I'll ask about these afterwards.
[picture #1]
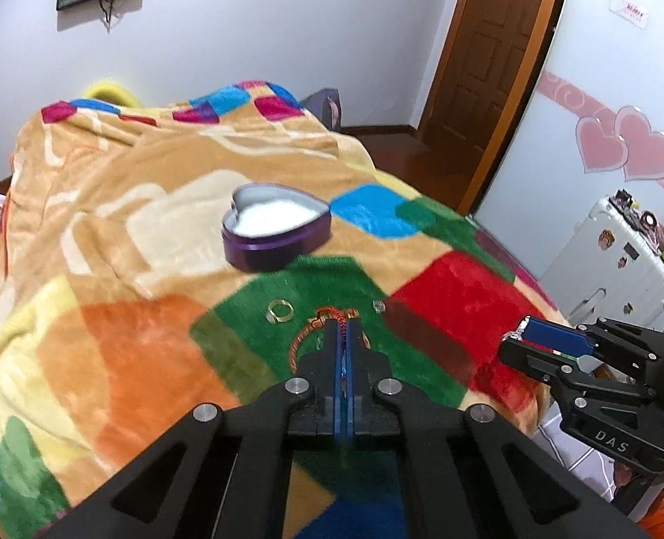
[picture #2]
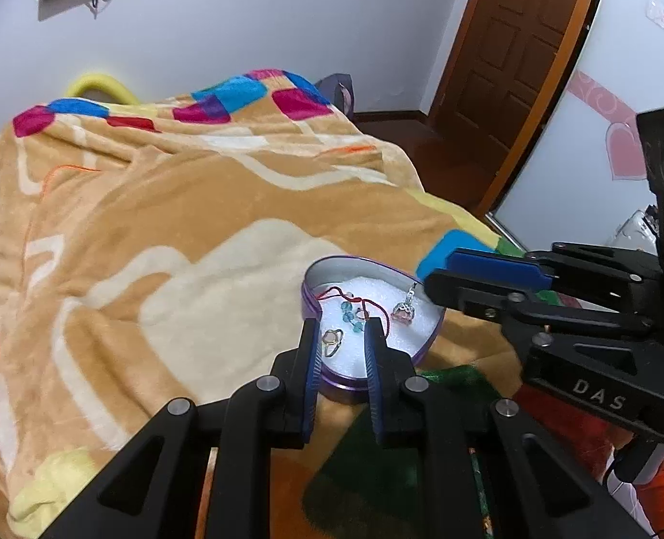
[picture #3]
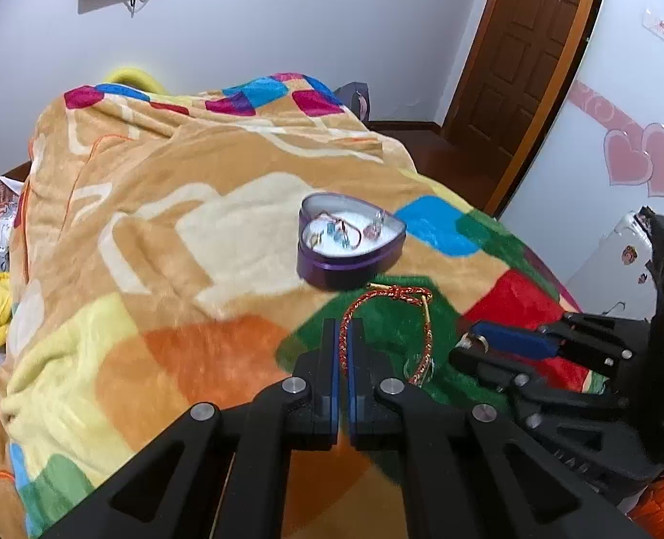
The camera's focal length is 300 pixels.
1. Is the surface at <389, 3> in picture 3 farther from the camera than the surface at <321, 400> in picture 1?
Yes
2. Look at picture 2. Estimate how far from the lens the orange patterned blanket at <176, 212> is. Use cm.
22.7 cm
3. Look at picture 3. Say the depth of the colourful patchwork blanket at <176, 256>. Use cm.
23.2 cm
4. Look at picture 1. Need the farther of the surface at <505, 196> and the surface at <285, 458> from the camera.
The surface at <505, 196>
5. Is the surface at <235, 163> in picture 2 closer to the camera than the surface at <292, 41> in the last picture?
Yes
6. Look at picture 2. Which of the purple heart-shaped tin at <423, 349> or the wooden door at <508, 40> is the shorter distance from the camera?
The purple heart-shaped tin
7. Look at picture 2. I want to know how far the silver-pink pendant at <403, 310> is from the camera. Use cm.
19.3 cm
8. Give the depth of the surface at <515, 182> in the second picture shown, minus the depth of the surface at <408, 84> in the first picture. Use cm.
-74.8 cm
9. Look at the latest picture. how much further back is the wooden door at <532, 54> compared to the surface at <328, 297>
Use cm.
83.7 cm
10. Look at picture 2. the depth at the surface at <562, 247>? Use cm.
13.1 cm
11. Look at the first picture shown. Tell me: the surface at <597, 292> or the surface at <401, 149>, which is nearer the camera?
The surface at <597, 292>
